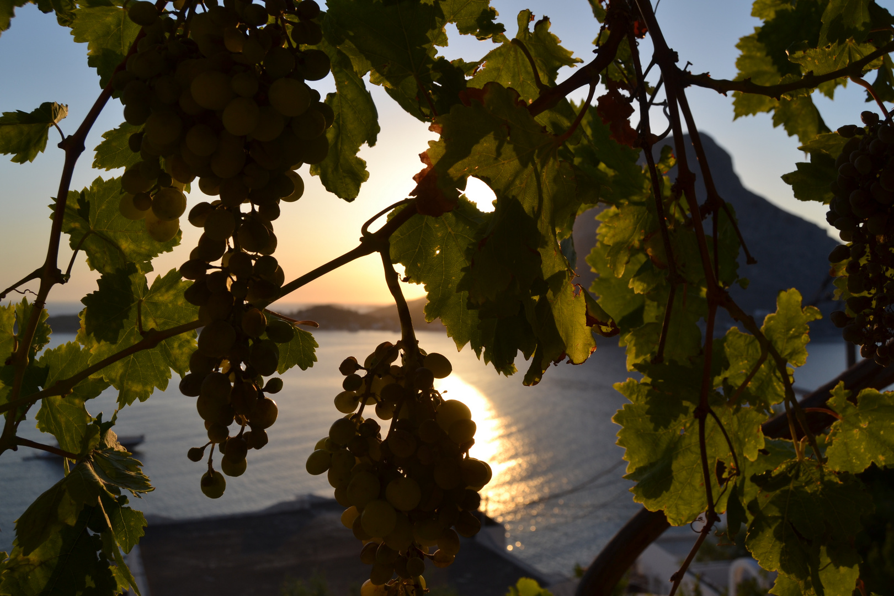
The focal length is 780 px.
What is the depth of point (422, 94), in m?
0.601
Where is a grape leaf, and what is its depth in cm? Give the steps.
Location: (346, 129)
Edges: (346, 199), (347, 58)
Size in pixels = √((347 − 346)² + (199 − 58)²) = 141 px
True size ≈ 11.2 cm
Distance from the camera = focal length × true size ÷ size in pixels = 780 × 11.2 ÷ 141 = 62.0 cm
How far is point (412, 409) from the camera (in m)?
0.560
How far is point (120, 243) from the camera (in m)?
0.651
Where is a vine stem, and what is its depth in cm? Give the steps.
Location: (656, 192)
Edges: (632, 26), (661, 358)
Size in pixels = √((661 − 632)² + (358 − 26)²) = 333 px
True size ≈ 26.8 cm
Distance from the camera = focal length × true size ÷ size in pixels = 780 × 26.8 ÷ 333 = 62.8 cm
